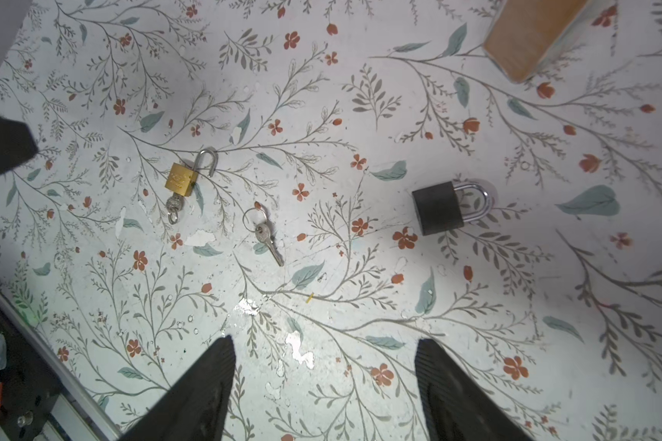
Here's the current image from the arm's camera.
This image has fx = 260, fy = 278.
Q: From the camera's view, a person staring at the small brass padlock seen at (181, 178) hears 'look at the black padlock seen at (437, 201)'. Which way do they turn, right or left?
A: right
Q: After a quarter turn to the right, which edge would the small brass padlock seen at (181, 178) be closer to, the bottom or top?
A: top
